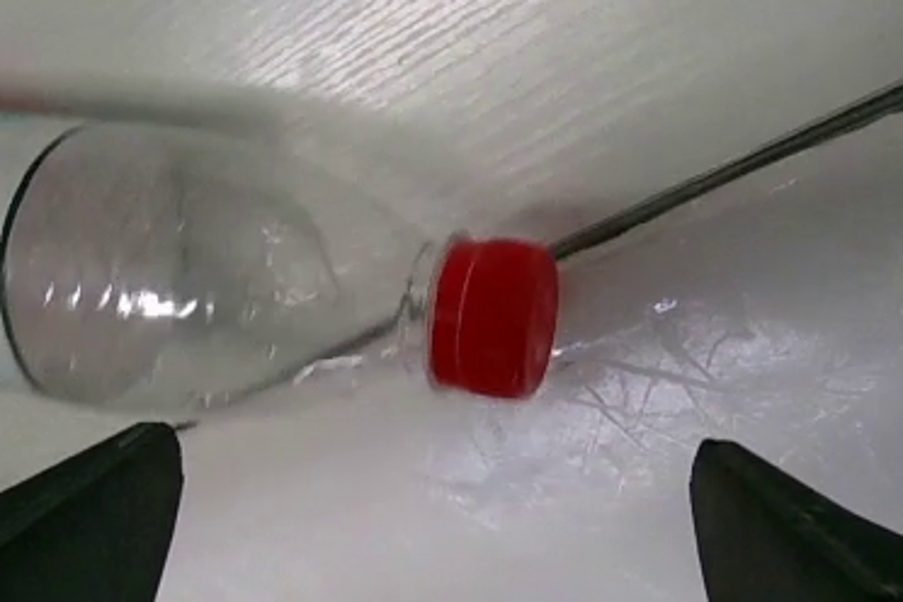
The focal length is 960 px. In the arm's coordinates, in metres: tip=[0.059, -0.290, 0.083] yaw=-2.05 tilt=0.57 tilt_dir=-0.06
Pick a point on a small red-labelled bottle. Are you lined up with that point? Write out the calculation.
Small red-labelled bottle: pixel (132, 268)
Where the gripper would land: (483, 374)
Gap right in the image ≈ -0.065 m
Gap up in the image ≈ 0.019 m
Image right, in the arm's axes = (cos(yaw), sin(yaw)) = (cos(-2.05), sin(-2.05)) = (-0.461, -0.887)
Image up, in the arm's axes = (-sin(yaw), cos(yaw)) = (0.887, -0.461)
Move = gap right × image right + gap up × image up = -0.065 × (-0.461, -0.887) + 0.019 × (0.887, -0.461) = (0.047, 0.049) m
Target = tip + move = (0.059, -0.290) + (0.047, 0.049) = (0.106, -0.241) m
Distance to move = √(0.047² + 0.049²) = 0.068 m
Lined up (within 0.02 m)? 0.068 ≥ 0.02, so no
